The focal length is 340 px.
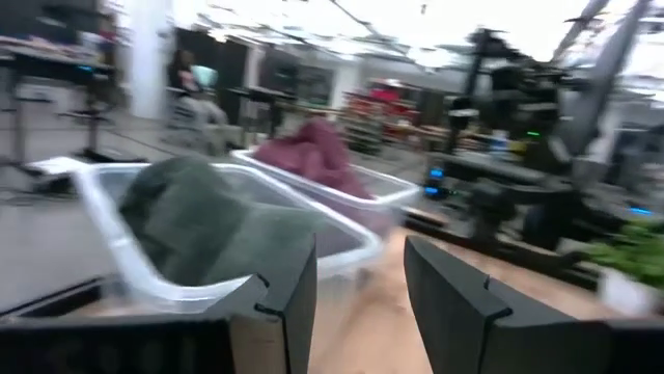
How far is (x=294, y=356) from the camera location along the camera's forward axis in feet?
0.229

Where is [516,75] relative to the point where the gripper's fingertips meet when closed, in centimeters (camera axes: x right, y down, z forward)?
(30.1, -21.5, 46.1)

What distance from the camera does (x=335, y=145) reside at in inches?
20.19

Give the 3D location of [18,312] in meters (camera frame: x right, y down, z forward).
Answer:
(-0.263, 0.101, 0.276)

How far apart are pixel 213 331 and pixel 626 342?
0.146 feet

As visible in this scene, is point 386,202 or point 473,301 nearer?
point 473,301

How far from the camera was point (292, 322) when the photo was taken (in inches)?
2.57

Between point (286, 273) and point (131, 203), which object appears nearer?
point (286, 273)

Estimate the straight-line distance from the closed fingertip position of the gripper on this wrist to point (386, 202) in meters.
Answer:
0.336

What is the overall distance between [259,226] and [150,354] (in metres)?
0.254

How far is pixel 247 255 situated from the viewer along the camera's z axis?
0.265 meters

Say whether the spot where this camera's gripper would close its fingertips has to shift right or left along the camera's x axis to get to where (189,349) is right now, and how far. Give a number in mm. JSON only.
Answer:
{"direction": "left", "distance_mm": 26}

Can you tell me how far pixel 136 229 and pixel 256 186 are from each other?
0.164 m

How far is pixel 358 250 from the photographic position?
307mm

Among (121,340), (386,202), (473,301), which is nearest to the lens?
(121,340)

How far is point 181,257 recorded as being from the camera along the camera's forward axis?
0.259 meters

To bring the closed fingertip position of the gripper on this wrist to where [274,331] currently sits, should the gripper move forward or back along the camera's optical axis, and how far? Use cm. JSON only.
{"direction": "back", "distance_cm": 5.6}

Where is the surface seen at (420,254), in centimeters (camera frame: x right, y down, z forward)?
(2.3, 1.7, 9.0)

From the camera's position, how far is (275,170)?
45.8 cm

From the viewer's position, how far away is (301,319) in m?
0.075

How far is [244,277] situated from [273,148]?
0.296 metres

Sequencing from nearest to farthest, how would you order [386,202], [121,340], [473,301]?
[121,340], [473,301], [386,202]

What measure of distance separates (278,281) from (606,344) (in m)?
0.055

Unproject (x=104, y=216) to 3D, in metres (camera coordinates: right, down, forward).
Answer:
(-0.185, 0.021, 0.267)

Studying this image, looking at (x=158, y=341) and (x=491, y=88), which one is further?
(x=491, y=88)

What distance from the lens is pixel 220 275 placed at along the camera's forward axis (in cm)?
25.2

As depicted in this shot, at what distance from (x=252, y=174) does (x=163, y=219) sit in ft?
0.561
